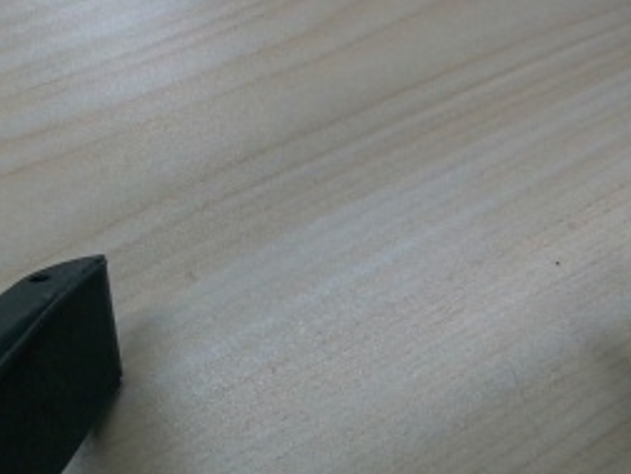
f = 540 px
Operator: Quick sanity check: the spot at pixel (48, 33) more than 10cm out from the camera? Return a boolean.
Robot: True
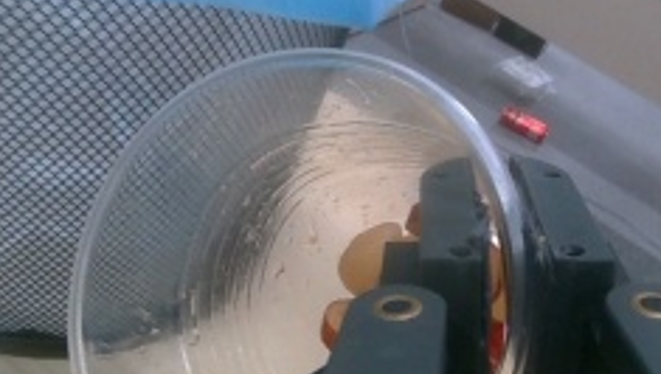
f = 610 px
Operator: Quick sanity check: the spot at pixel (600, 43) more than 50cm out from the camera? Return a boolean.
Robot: True
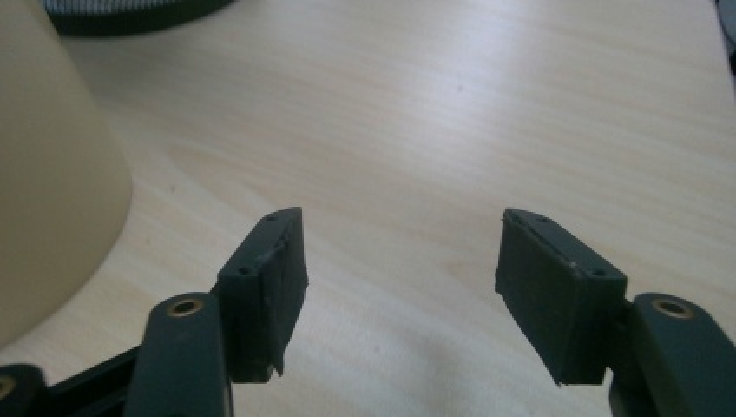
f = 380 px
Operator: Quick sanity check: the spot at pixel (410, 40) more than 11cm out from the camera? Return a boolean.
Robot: True
